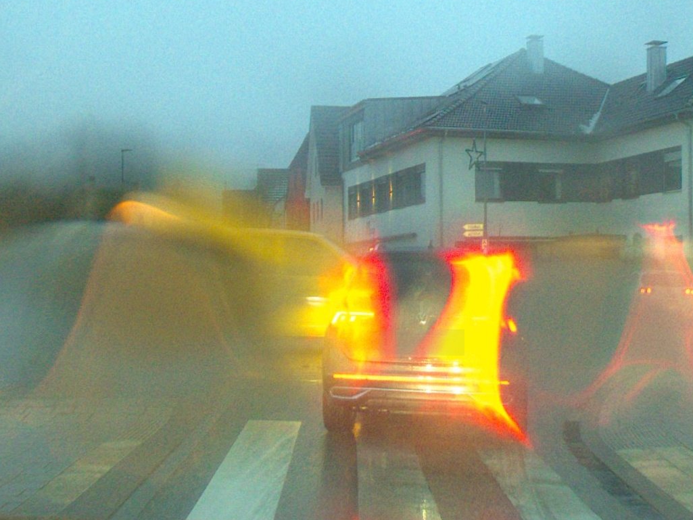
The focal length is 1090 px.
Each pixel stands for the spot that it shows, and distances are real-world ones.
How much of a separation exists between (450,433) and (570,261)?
34925 millimetres

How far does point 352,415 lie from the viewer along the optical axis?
349 inches

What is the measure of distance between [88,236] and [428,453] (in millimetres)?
5340

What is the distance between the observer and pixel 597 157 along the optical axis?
49.6m

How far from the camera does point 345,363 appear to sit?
8.96 meters

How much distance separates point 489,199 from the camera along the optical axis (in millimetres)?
48411

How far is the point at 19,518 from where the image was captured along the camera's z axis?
6.36m

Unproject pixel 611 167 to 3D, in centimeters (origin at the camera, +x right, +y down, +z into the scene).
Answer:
(1194, -397, 4865)

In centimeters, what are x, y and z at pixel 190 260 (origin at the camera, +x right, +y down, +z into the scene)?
(-251, -1, 1777)

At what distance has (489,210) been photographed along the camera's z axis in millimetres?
48307

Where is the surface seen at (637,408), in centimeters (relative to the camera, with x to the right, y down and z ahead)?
(298, 145, 1107)

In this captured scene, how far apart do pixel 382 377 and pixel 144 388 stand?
3.86 metres

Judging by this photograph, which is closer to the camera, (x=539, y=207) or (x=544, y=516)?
(x=544, y=516)

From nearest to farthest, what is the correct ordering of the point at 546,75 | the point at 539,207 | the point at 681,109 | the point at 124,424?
the point at 124,424
the point at 681,109
the point at 539,207
the point at 546,75

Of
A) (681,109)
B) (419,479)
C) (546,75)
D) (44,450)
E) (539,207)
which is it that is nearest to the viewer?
(419,479)

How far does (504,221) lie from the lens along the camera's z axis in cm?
4848

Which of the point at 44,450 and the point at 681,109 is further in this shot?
the point at 681,109

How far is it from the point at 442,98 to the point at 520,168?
35.5 ft

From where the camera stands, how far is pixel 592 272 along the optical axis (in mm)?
42501

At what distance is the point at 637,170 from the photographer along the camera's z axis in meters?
46.9

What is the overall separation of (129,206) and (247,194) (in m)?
61.6

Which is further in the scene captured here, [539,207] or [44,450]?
[539,207]

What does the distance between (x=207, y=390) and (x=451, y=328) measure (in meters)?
3.71
